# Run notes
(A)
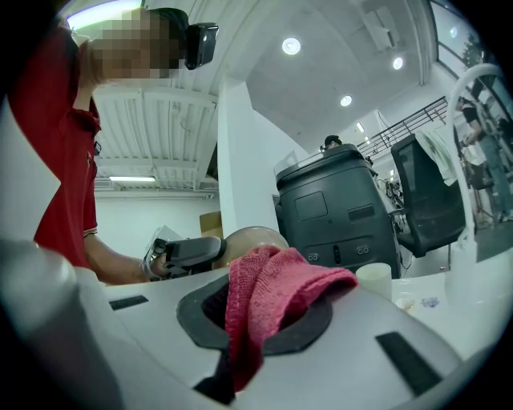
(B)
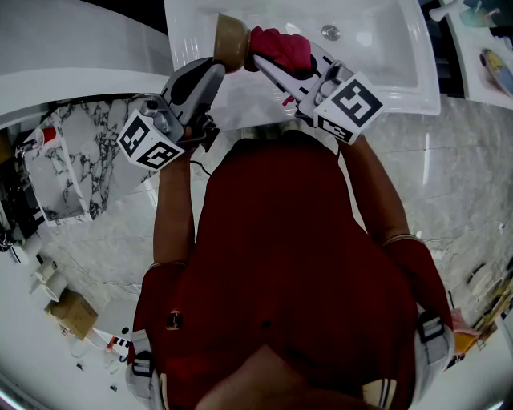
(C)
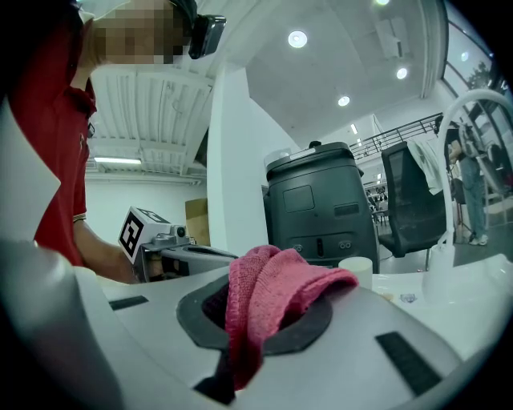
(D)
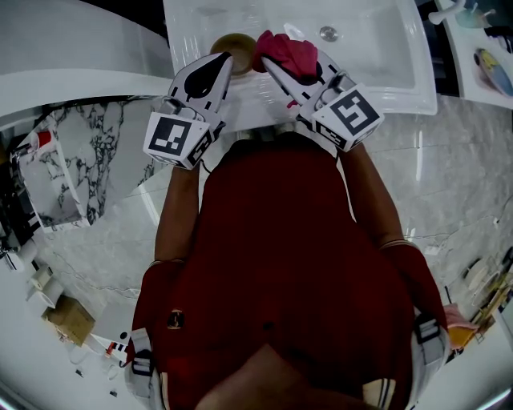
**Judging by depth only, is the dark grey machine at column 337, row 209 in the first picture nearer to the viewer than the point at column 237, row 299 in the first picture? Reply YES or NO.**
NO

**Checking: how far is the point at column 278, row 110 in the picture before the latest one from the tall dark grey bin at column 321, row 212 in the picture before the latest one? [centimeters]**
Around 462 cm.

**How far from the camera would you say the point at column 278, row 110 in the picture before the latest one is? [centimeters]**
Looks like 364 cm.

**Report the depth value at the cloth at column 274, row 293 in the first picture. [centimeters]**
Approximately 6 cm.

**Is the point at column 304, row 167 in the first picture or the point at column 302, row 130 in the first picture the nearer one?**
The point at column 304, row 167 in the first picture is nearer.

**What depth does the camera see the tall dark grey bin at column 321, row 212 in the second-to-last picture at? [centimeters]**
Its depth is about 53 cm.

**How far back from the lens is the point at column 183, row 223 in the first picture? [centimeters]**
The camera is 335 cm from the point at column 183, row 223 in the first picture.

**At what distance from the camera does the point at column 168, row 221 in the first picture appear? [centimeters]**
Close to 315 cm.

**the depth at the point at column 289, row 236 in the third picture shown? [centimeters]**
62 cm or so.

